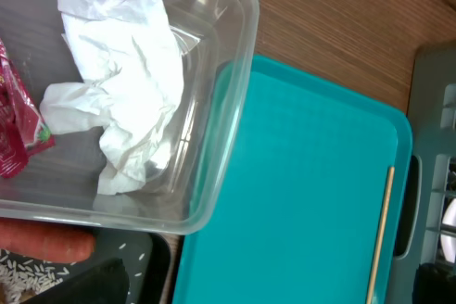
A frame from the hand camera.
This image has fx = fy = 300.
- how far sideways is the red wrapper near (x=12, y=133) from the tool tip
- left by 186 millimeters
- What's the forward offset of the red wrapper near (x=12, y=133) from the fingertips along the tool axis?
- 132 millimeters
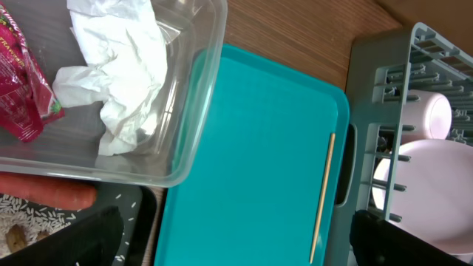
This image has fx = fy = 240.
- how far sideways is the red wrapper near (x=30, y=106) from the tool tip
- left by 186 millimeters
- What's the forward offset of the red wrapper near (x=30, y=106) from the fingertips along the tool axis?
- 132 millimeters
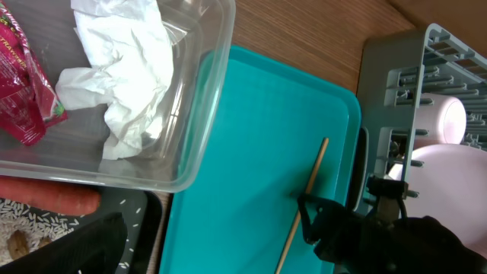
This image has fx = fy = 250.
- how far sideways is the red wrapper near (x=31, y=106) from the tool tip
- left by 186 millimeters
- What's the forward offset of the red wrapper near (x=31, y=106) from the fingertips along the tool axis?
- 134 millimeters
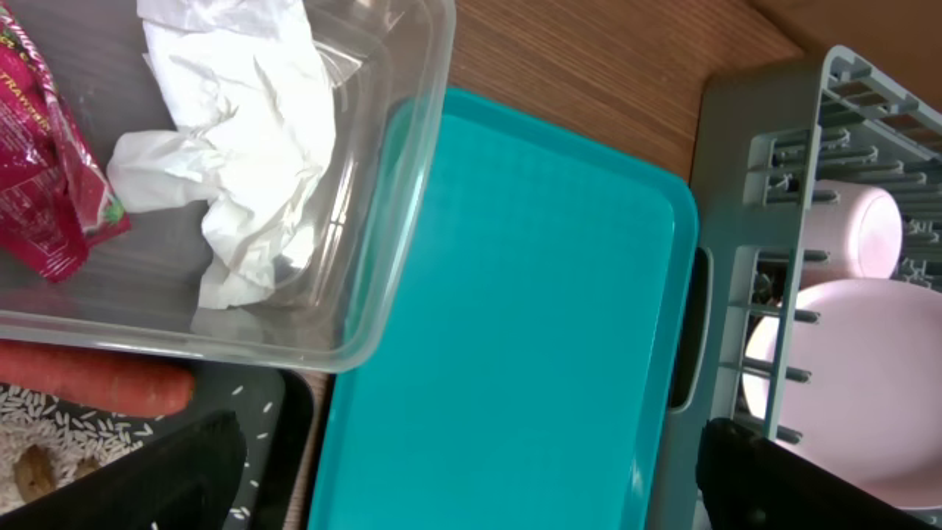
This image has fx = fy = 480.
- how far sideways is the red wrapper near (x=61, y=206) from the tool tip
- left by 186 millimeters
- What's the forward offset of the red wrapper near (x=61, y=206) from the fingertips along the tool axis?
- 133 millimeters
